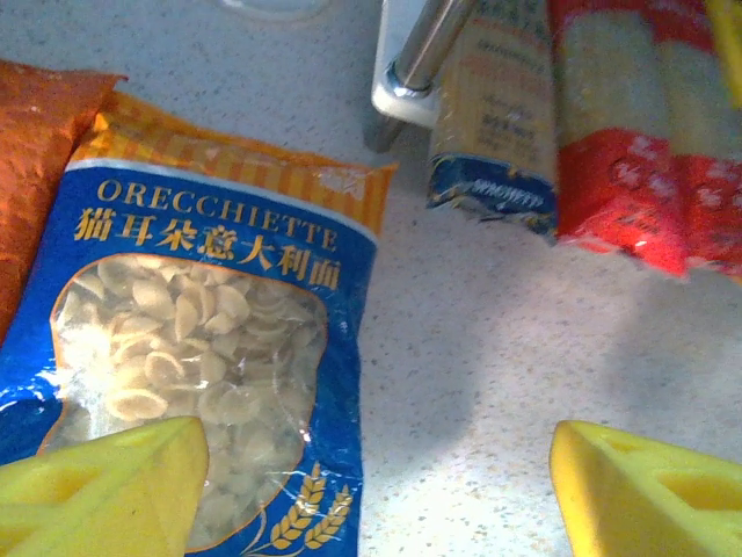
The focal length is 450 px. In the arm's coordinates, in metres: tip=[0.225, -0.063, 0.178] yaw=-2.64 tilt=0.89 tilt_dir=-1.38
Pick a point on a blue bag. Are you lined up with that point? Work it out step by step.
Blue bag: pixel (197, 348)
Going straight down, the gripper lands at: (275, 446)
Gap right in the picture ≈ -0.041 m
Gap up in the picture ≈ 0.043 m
Picture right, in the arm's axes = (cos(yaw), sin(yaw)) = (cos(-2.64), sin(-2.64)) = (-0.877, -0.481)
Picture up, in the arm's axes = (-sin(yaw), cos(yaw)) = (0.481, -0.877)
Move = gap right × picture right + gap up × picture up = -0.041 × (-0.877, -0.481) + 0.043 × (0.481, -0.877) = (0.057, -0.018) m
Target = tip + move = (0.225, -0.063) + (0.057, -0.018) = (0.282, -0.081) m
Length of the move = √(0.057² + (-0.018)²) = 0.060 m
Lined up (within 0.02 m)? 0.060 ≥ 0.02, so no
